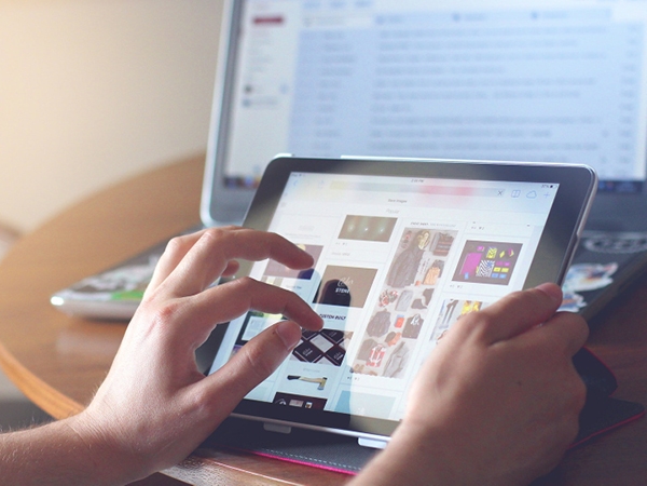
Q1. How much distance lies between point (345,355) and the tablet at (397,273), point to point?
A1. 5.3 centimeters

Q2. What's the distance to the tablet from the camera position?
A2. 62.8 centimeters

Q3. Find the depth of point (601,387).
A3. 61.5 centimeters

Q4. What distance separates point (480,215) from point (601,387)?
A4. 10.9 centimeters

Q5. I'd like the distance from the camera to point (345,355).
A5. 61.7 centimeters

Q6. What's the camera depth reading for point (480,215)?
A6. 62.8 centimeters

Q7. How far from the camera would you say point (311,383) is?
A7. 61.5 centimeters

